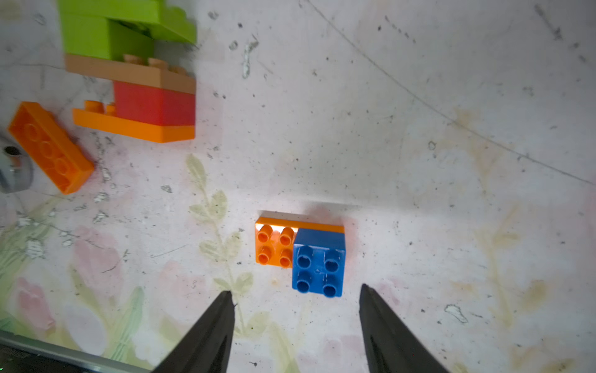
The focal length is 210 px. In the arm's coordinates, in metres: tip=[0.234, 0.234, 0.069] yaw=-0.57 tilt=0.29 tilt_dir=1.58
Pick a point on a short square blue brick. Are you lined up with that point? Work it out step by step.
Short square blue brick: pixel (319, 262)
Where the gripper would land: (304, 263)
Gap right in the picture ≈ 0.009 m
Gap up in the picture ≈ -0.001 m
Picture right, in the arm's axes = (cos(yaw), sin(yaw)) = (cos(-0.57), sin(-0.57)) = (0.842, -0.540)
Picture up, in the arm's axes = (-sin(yaw), cos(yaw)) = (0.540, 0.842)
Move = gap right × picture right + gap up × picture up = 0.009 × (0.842, -0.540) + (-0.001) × (0.540, 0.842) = (0.007, -0.006) m
Target = tip + move = (0.234, 0.234) + (0.007, -0.006) = (0.241, 0.228) m
Distance to move = √(0.007² + (-0.006)²) = 0.009 m
Lined up (within 0.02 m)? 0.009 < 0.02, so yes
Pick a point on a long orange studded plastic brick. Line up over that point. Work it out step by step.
Long orange studded plastic brick: pixel (274, 248)
Where the gripper would land: (304, 263)
Gap right in the picture ≈ -0.025 m
Gap up in the picture ≈ -0.006 m (measured in the arm's xy plane; from this camera angle, the point appears above the landing spot)
Picture right, in the arm's axes = (cos(yaw), sin(yaw)) = (cos(-0.57), sin(-0.57)) = (0.842, -0.540)
Picture up, in the arm's axes = (-sin(yaw), cos(yaw)) = (0.540, 0.842)
Move = gap right × picture right + gap up × picture up = -0.025 × (0.842, -0.540) + (-0.006) × (0.540, 0.842) = (-0.024, 0.008) m
Target = tip + move = (0.234, 0.234) + (-0.024, 0.008) = (0.210, 0.242) m
Distance to move = √((-0.024)² + 0.008²) = 0.025 m
Already lined up (within 0.02 m)? 0.025 ≥ 0.02, so no
